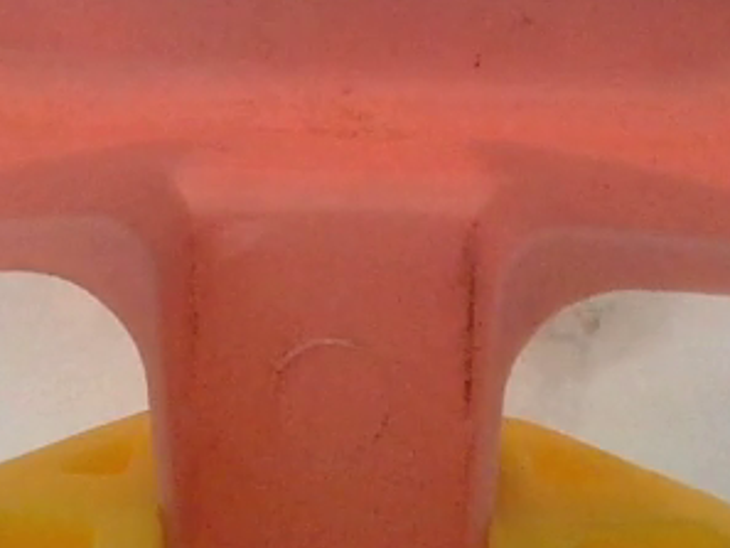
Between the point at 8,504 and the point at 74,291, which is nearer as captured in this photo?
the point at 8,504

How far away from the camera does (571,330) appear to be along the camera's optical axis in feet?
0.362

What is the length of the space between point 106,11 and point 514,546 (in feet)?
0.207

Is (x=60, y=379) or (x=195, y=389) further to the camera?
(x=60, y=379)

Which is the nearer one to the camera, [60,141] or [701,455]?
[60,141]

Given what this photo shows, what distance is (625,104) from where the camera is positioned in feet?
0.320

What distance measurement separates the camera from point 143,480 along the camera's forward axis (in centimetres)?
7.9

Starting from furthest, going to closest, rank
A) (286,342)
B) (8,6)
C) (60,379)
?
(60,379)
(8,6)
(286,342)

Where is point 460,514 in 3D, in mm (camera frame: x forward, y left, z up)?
(77, -7, -18)

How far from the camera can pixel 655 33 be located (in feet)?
0.315

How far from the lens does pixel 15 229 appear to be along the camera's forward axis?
0.219 feet

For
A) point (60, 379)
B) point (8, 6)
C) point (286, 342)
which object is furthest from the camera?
point (60, 379)

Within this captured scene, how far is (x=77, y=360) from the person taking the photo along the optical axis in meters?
0.115

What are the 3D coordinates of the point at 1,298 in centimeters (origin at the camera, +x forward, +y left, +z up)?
(11.1, 4.2, -0.3)

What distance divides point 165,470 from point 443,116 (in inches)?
1.69

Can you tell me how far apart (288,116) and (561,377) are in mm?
45

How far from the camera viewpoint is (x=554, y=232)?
0.066 meters

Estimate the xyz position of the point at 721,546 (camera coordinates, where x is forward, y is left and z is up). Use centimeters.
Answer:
(7.0, -2.5, -1.9)

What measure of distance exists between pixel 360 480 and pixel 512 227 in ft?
0.080

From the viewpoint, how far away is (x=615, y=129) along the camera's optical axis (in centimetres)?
9.4

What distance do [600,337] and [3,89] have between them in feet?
0.229

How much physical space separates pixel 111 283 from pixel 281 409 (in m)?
0.017

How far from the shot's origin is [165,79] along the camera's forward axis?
9.6 centimetres
